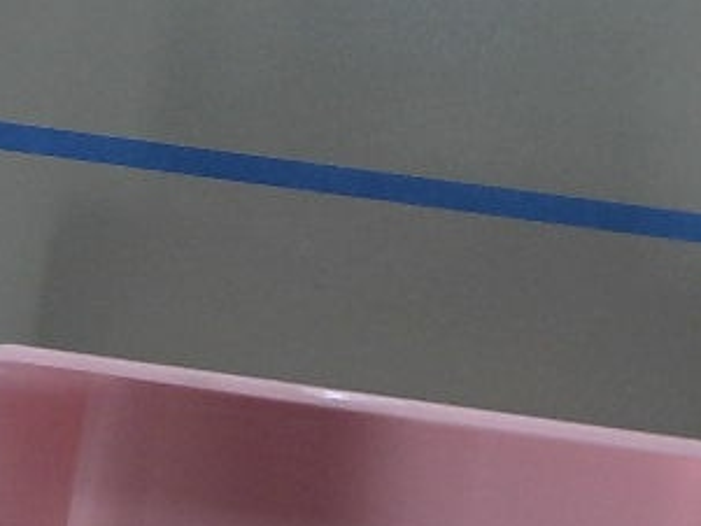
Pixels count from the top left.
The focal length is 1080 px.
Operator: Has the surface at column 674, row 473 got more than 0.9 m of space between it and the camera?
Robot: no
